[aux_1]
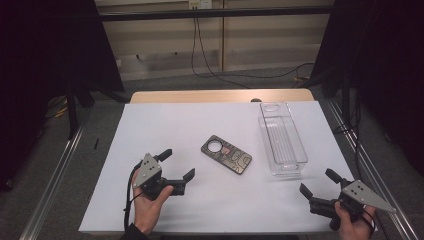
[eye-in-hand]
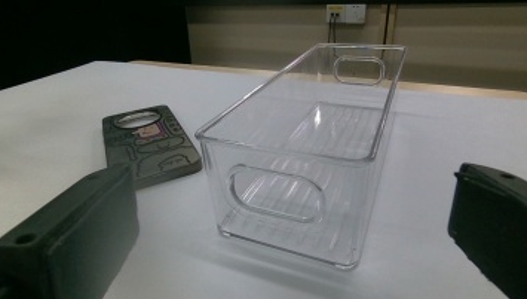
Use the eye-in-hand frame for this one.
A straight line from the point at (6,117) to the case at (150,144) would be 11.0 in long.
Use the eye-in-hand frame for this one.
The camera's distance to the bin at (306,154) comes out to 6.1 in.
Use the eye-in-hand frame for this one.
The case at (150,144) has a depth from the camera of 12.2 in.
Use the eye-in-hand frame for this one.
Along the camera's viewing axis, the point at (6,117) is 17.3 in out.
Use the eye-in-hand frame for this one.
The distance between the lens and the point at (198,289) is 7.0 in.
